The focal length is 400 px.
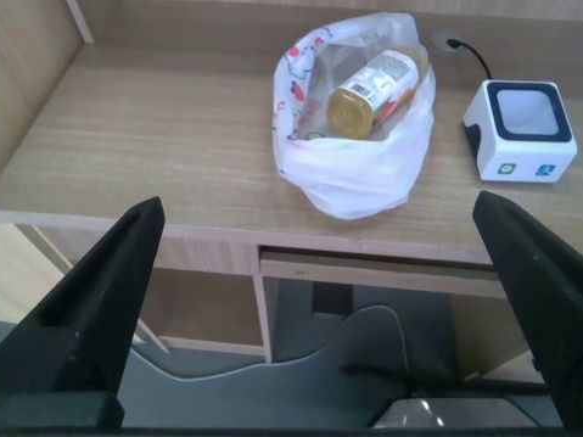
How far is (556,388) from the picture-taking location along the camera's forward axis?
9.2 centimetres

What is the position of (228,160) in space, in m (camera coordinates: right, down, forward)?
(-0.080, -0.073, 0.512)

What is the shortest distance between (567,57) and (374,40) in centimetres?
32.6

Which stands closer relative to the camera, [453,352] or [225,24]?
[225,24]

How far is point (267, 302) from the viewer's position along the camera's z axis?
0.738 meters

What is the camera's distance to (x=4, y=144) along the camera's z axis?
0.522 meters

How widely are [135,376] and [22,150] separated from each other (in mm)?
731

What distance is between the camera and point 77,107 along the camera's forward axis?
0.558 m

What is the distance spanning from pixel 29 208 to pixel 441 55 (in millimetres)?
629

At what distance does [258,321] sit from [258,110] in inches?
23.87

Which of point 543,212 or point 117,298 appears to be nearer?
point 117,298

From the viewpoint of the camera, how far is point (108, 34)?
0.661m

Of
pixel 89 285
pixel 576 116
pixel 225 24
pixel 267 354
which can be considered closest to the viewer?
pixel 89 285

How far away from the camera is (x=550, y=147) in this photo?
1.527 feet

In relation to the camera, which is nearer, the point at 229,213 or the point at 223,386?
the point at 229,213

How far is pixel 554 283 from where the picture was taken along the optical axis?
9.3 cm

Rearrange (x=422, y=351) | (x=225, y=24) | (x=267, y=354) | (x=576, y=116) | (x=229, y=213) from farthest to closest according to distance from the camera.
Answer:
(x=422, y=351) > (x=267, y=354) > (x=225, y=24) > (x=576, y=116) > (x=229, y=213)

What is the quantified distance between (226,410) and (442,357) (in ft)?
1.901

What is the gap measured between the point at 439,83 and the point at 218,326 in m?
0.734

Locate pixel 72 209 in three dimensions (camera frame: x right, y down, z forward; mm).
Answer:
(-254, -10, 459)

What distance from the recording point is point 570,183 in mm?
511

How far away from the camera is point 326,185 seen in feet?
1.403

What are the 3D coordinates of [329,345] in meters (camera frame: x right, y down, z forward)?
(0.102, 0.344, 1.090)
